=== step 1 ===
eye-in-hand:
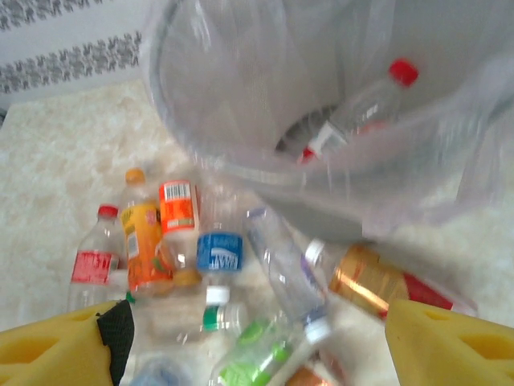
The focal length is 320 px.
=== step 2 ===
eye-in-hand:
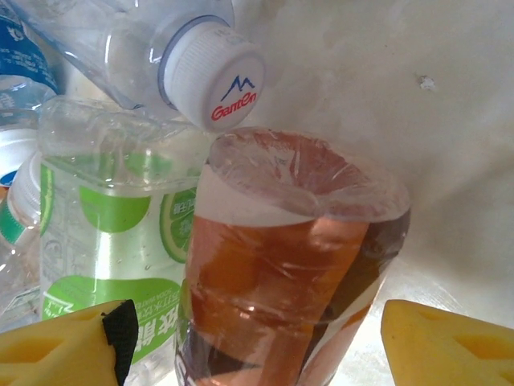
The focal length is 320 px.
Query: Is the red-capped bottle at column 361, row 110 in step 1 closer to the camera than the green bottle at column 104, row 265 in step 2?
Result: no
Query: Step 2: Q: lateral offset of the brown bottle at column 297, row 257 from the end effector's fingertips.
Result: right by 0.7 centimetres
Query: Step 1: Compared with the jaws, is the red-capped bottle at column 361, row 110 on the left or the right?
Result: right
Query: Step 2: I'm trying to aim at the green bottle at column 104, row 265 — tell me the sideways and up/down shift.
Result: left by 5.2 centimetres, up by 0.5 centimetres
